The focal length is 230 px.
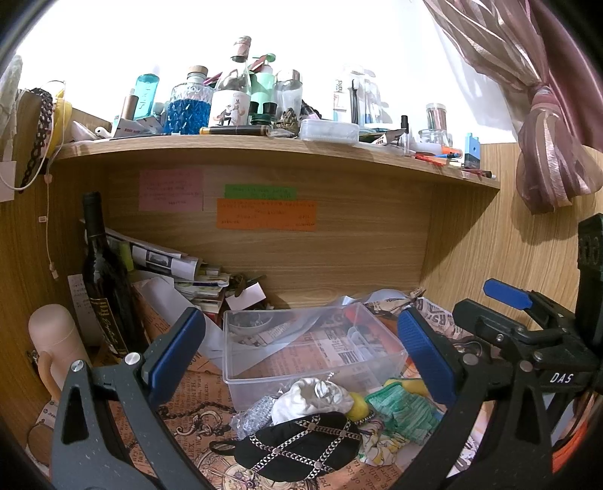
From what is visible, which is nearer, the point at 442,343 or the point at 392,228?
the point at 442,343

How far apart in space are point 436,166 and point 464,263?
0.919 feet

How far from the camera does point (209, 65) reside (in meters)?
0.37

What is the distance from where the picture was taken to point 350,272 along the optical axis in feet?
1.77

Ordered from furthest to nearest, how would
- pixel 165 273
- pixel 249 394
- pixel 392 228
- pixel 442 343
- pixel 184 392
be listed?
pixel 392 228, pixel 165 273, pixel 184 392, pixel 249 394, pixel 442 343

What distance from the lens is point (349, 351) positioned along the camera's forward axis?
0.40m

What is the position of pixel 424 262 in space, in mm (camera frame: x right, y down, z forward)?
(339, 49, 575)

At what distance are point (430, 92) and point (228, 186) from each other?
57.9 centimetres

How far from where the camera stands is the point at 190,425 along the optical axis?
20.1cm

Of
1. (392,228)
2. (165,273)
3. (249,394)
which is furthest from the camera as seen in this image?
(392,228)

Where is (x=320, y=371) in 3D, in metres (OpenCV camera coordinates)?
(0.024, 0.154, 0.251)

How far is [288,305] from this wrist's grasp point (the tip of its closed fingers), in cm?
40.9

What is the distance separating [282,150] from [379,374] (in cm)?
32.6

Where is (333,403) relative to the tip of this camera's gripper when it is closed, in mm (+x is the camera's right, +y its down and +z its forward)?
(37, 146, 86)

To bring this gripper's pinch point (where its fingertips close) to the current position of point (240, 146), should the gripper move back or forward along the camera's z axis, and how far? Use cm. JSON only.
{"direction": "forward", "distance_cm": 9.4}

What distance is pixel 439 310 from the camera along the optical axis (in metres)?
0.50

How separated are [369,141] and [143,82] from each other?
14.91 inches

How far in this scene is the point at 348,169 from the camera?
39.3 centimetres

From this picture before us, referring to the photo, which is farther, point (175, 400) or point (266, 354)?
point (266, 354)

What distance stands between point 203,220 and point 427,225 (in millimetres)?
548

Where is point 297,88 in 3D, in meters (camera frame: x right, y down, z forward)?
(-0.005, -0.257, 0.319)

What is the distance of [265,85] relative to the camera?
1.071 feet

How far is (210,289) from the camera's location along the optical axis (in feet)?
1.18

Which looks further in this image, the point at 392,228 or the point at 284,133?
the point at 392,228

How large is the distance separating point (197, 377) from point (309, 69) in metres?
0.64

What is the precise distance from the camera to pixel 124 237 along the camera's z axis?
289 mm

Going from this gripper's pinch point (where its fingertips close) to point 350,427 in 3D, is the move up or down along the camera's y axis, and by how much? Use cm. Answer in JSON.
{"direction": "down", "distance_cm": 16.4}
